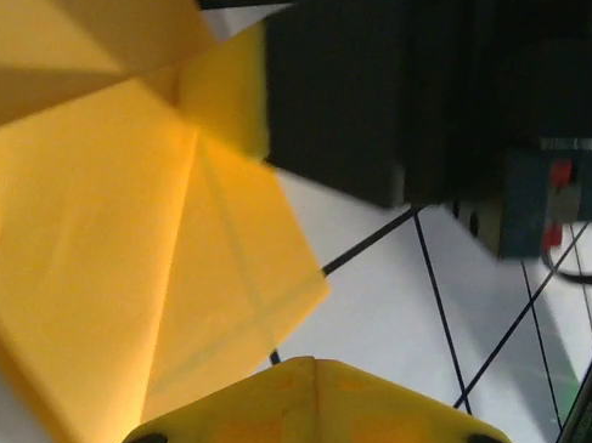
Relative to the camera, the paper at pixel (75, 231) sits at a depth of 119 mm.
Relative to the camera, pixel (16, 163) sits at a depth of 111 mm.
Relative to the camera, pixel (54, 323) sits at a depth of 114 mm.
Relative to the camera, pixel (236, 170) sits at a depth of 155 mm.
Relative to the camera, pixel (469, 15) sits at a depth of 110 mm.
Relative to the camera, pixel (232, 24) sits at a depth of 158 mm.
